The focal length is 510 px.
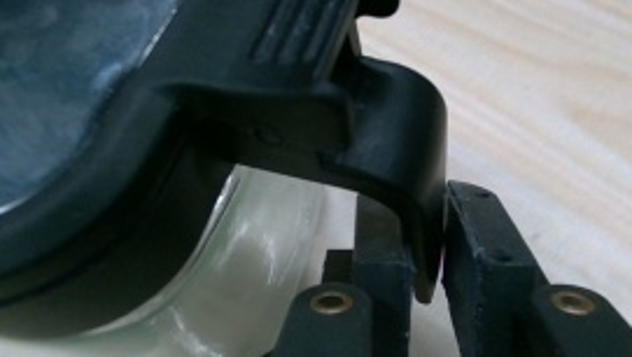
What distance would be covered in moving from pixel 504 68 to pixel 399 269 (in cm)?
11.4

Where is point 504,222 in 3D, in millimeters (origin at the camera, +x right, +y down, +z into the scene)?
(32, 7, 82)

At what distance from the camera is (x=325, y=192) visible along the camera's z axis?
0.144 m

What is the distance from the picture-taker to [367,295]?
0.245 feet

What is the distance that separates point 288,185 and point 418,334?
0.054m

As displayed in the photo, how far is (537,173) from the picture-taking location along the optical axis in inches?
5.59

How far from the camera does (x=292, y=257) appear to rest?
13.6 cm

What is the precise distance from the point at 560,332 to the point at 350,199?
0.086 meters

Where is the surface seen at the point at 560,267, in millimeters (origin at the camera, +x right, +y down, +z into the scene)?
(65, 24, 127)

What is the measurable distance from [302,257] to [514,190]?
63 mm

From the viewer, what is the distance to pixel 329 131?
0.065m

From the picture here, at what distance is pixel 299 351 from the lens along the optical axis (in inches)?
2.40

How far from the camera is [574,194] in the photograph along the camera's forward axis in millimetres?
137

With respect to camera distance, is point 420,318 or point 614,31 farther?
point 614,31

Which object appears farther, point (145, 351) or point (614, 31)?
point (614, 31)

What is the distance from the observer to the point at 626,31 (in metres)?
0.167

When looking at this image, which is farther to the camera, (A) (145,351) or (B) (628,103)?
(B) (628,103)

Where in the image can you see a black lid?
(15, 50)
